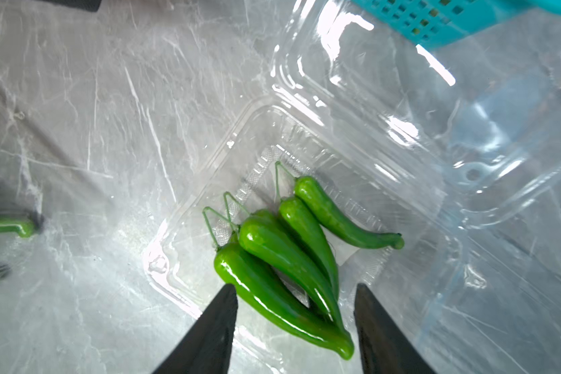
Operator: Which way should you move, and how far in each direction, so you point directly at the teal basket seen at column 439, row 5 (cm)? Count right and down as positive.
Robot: [10.8, -11.3]
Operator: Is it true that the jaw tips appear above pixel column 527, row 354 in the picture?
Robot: yes
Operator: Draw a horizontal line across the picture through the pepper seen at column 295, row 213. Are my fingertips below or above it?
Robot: below
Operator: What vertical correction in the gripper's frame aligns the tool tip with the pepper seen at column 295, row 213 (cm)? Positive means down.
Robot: 2.0
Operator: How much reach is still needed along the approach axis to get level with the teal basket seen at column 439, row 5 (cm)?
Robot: 14.3
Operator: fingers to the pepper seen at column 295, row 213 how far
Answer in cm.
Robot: 8.2
